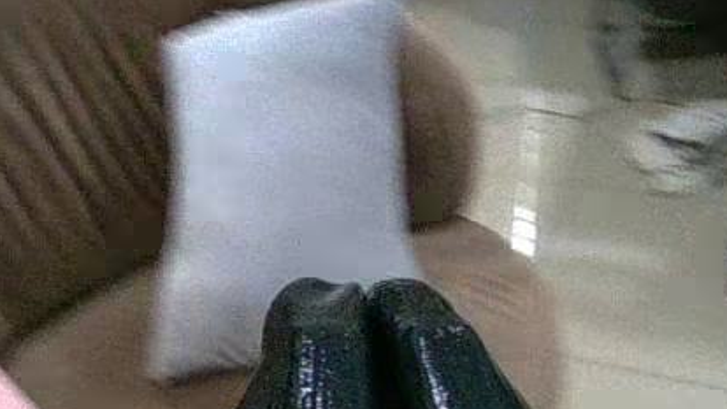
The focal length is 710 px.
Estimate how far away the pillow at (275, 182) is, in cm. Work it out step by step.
Real size ≈ 23.1 cm
Edge pixels: (175, 188), (403, 175)
Size in pixels = √((403 - 175)² + (188 - 175)²) = 228 px
Distance from the camera = focal length × real size / size in pixels = 710 × 23.1 / 228 = 71.9 cm
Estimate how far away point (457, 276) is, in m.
0.792
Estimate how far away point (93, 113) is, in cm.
83.0
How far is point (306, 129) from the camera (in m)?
0.700
